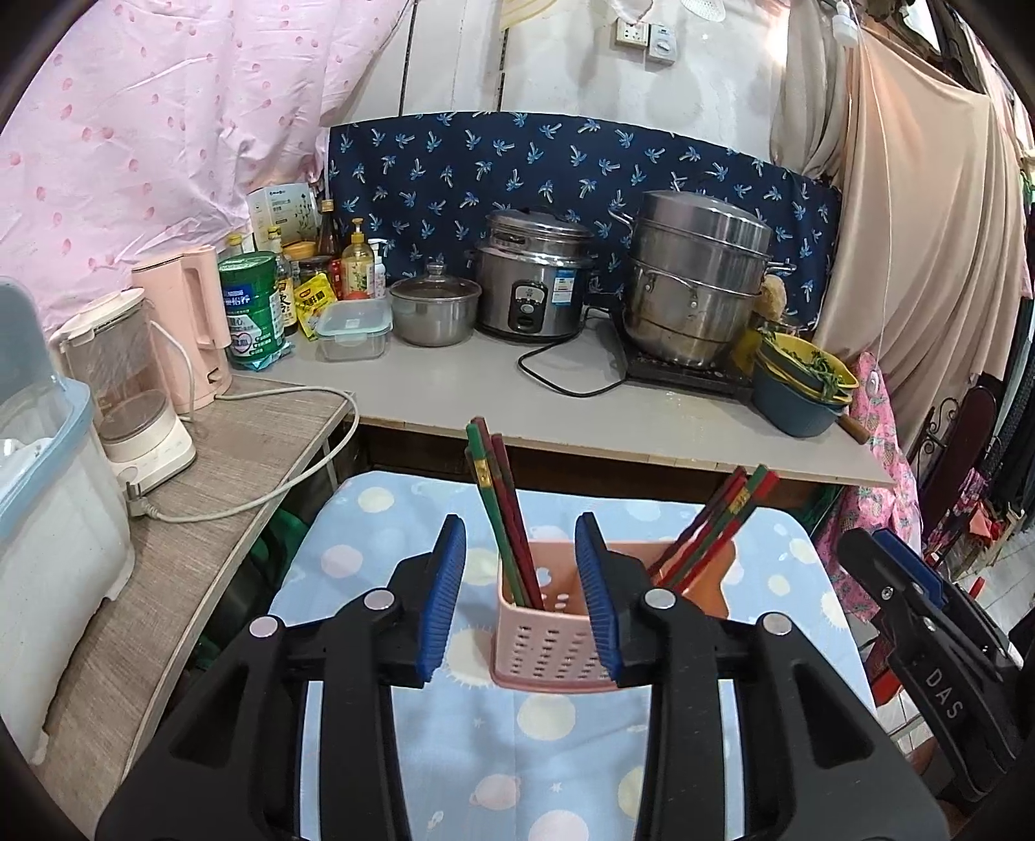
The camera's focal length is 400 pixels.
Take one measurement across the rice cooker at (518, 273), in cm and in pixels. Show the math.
Physical span ~ 23.5 cm
Edges: (476, 267), (588, 283)
Span in pixels = sqrt((588 - 476)**2 + (283 - 267)**2) = 113 px
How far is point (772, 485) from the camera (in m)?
0.217
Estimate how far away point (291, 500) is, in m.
0.630
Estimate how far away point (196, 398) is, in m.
0.468
